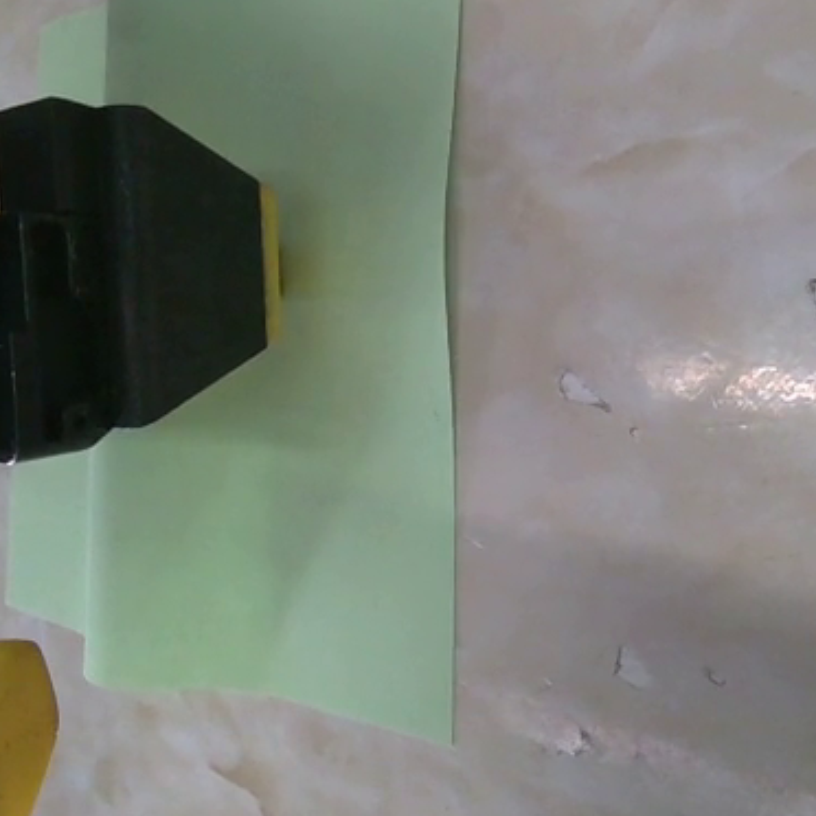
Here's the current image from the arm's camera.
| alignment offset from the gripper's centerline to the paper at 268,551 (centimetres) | left by 5 and down by 7 |
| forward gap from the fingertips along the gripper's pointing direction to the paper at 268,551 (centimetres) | 11 |
